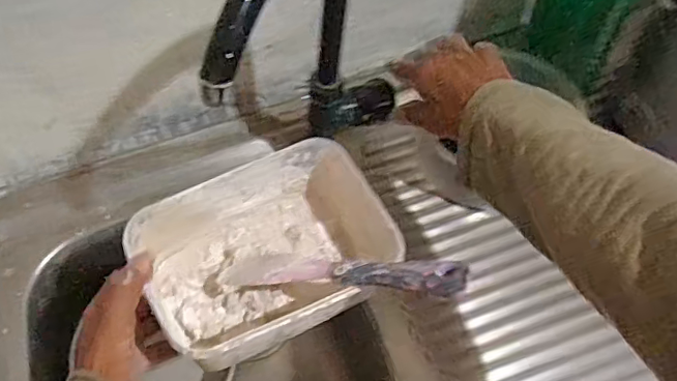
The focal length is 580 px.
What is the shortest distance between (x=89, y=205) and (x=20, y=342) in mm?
170

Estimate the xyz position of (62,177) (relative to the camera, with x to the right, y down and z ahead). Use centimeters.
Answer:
(-32.4, -1.5, 65.4)

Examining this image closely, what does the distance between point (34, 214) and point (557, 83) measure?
24.39 inches

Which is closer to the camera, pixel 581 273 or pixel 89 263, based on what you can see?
pixel 581 273

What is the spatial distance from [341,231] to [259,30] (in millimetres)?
240

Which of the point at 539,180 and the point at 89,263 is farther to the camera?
the point at 89,263

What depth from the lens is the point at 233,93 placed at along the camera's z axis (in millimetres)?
678

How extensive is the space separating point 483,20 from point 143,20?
0.411m

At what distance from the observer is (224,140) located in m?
0.706

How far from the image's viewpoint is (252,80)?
2.191ft

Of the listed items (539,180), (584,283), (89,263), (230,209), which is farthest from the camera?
(89,263)

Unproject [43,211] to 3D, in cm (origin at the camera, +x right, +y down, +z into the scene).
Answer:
(-33.6, 2.4, 62.9)

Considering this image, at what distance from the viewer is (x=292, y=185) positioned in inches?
21.20

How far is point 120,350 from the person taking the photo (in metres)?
0.394

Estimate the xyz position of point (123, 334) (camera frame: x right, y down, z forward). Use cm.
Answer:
(-15.6, 10.4, 39.8)

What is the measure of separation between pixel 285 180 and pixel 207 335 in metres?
0.154

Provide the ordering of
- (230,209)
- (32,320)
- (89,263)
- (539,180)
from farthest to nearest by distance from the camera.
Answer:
(89,263), (32,320), (230,209), (539,180)

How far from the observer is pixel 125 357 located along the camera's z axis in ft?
1.295

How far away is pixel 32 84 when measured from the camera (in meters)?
0.560

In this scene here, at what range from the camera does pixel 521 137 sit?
0.441 m

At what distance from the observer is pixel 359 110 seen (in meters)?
0.606

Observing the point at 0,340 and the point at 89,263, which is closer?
the point at 0,340

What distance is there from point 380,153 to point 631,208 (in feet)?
1.275
